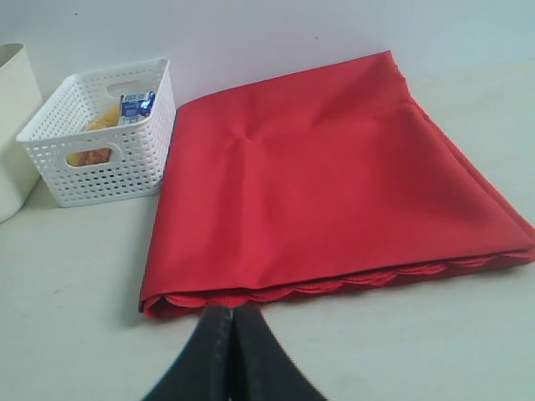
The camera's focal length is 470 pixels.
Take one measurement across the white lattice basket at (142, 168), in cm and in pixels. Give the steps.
Physical size ≈ 17.8 cm
Edge pixels: (25, 148), (173, 124)
Size in pixels = √((173 − 25)² + (148 − 124)²) = 150 px
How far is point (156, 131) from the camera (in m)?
0.51
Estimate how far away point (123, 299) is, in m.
0.40
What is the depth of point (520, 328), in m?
0.31
